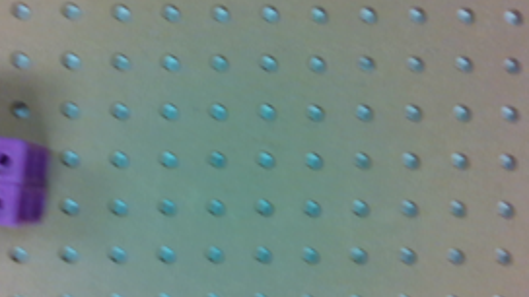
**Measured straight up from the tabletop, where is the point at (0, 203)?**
1.2 in.

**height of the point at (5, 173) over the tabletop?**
1.3 in.

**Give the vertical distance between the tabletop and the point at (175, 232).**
0.0 in.

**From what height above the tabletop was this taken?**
12.1 in.

